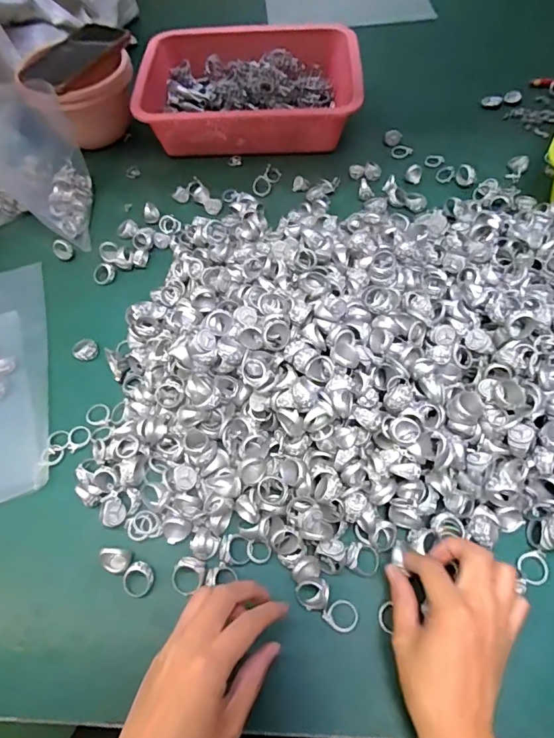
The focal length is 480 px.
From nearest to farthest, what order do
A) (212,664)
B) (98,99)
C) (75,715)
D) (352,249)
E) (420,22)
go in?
(212,664)
(75,715)
(352,249)
(98,99)
(420,22)

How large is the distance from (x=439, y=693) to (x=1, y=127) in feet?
2.50

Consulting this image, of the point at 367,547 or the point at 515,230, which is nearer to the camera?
the point at 367,547

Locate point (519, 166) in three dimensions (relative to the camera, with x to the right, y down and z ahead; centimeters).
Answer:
(32.0, -26.8, 63.2)

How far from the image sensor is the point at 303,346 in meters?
0.41

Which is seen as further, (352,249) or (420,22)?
(420,22)

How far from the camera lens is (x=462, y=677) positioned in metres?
0.29

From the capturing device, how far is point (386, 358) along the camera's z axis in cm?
41.5

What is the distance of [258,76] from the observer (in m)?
0.66

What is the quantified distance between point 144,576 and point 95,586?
0.135ft

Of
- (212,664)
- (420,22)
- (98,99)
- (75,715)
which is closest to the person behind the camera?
(212,664)

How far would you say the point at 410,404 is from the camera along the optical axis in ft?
1.28

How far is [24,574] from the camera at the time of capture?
0.39 m

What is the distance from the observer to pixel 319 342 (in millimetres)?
417

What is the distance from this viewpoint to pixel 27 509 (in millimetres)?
419

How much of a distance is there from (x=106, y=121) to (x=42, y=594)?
59.0 centimetres

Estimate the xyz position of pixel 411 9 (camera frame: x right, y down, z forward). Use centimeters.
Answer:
(24.6, -65.7, 87.3)

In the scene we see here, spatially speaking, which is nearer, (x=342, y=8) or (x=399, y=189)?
(x=399, y=189)

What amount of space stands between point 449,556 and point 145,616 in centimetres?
24.1

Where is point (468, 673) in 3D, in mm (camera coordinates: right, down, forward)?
(118, 187, 294)

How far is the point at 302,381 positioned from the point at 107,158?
19.32 inches

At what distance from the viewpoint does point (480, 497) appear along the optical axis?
1.296 ft

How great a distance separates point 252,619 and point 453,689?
0.13 m
